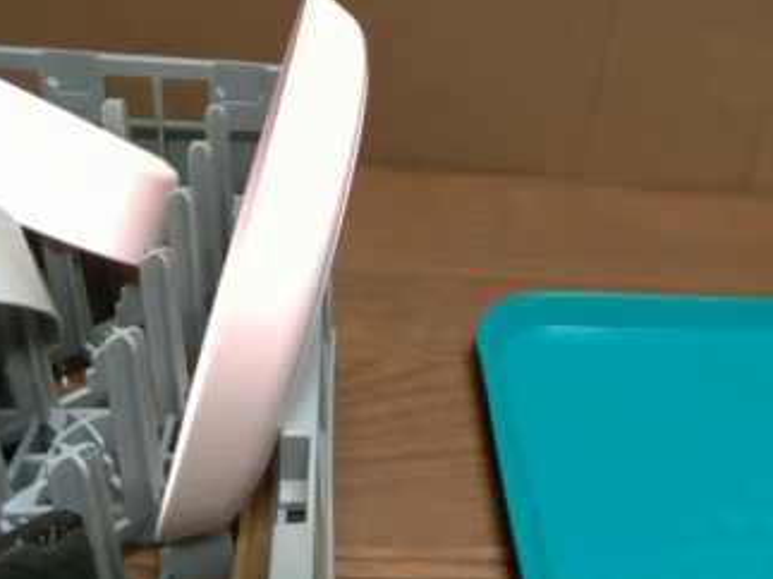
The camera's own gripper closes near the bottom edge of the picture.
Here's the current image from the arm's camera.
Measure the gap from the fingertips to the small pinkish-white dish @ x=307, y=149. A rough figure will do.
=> roughly 11cm
